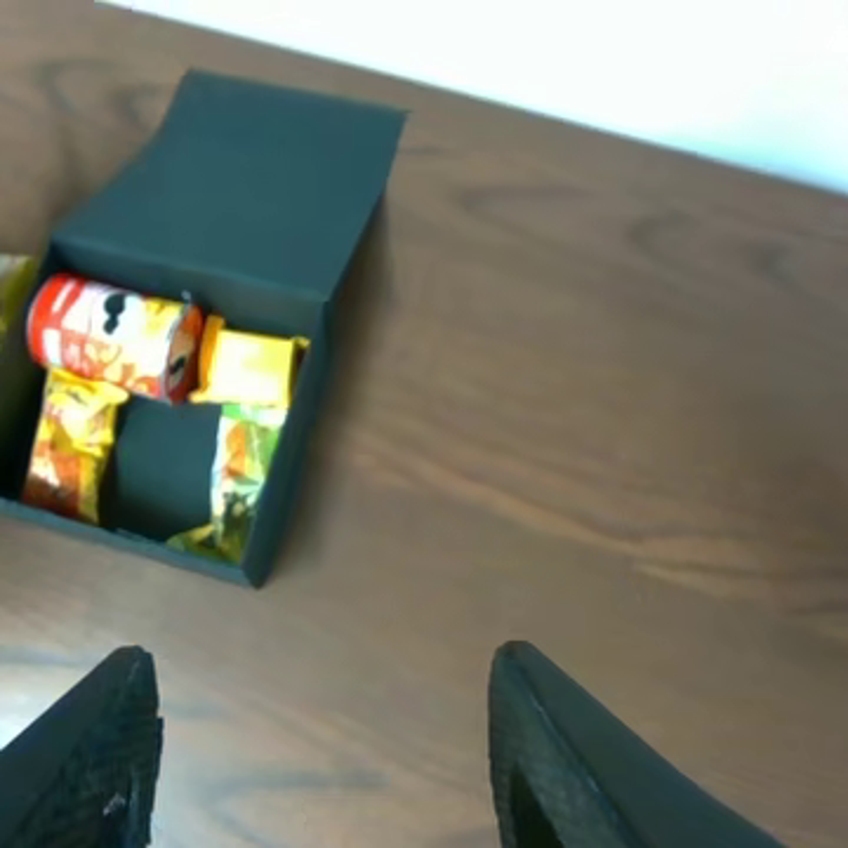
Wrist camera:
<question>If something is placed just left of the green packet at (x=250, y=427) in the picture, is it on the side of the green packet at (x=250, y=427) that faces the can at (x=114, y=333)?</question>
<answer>yes</answer>
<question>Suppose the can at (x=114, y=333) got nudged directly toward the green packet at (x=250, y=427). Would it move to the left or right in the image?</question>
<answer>right</answer>
